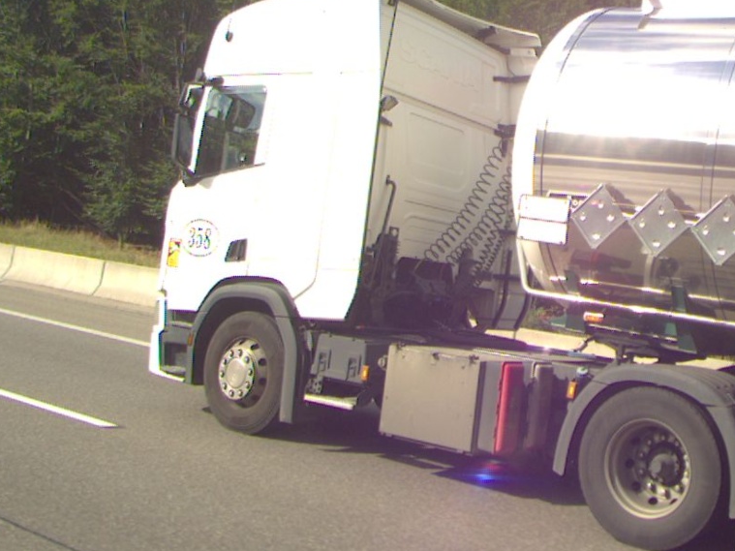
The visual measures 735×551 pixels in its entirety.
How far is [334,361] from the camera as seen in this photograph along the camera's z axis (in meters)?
7.51

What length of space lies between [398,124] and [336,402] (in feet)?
6.89

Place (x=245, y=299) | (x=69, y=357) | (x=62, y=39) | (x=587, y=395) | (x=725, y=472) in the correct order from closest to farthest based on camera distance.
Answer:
(x=725, y=472) < (x=587, y=395) < (x=245, y=299) < (x=69, y=357) < (x=62, y=39)

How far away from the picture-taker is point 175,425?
8.26 m

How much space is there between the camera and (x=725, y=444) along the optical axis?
5.36 m

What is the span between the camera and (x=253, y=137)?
26.3 ft

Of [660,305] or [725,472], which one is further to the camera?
[660,305]

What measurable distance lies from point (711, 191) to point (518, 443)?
209 cm

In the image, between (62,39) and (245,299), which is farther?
(62,39)

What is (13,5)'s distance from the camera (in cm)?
6667

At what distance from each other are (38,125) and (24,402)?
192 feet

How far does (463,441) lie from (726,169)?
2.50 metres

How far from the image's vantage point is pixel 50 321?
52.6 feet

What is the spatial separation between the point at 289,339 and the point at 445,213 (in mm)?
1994

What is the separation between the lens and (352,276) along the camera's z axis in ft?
24.3

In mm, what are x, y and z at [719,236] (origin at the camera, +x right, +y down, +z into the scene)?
(2108, -225, 5479)

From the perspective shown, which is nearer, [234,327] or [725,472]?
[725,472]

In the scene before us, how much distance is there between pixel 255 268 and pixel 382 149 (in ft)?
6.26

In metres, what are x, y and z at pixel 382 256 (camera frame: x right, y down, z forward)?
(0.13, -0.14, 7.26)

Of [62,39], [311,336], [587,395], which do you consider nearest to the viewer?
[587,395]

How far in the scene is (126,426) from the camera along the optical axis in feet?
26.3

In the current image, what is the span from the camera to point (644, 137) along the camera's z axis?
5.88 meters

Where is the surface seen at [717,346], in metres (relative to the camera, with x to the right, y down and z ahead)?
(2.36, 0.46, 6.18)
